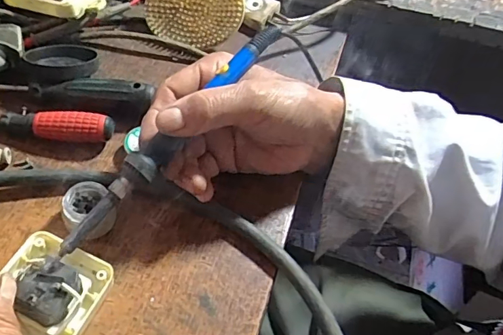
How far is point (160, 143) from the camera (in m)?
0.283
